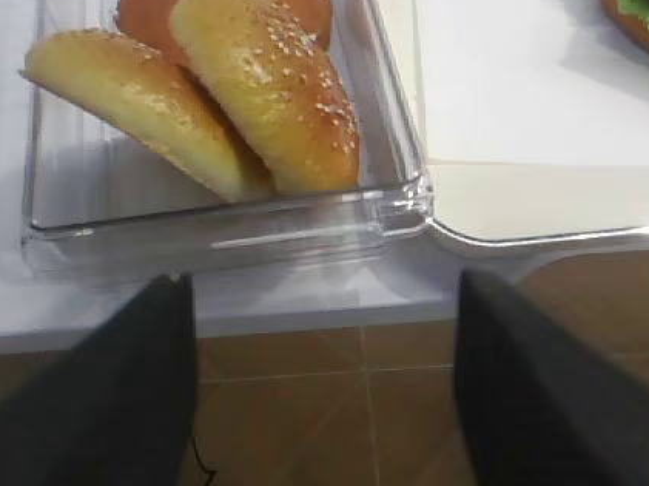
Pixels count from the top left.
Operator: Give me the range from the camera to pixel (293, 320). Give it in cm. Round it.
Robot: 29 cm.
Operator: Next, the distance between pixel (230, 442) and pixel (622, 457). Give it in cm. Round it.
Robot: 97 cm.
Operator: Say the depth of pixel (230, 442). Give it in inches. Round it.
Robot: 39 in.
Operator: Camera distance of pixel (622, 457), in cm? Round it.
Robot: 7 cm.
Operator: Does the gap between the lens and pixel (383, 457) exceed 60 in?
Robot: No.
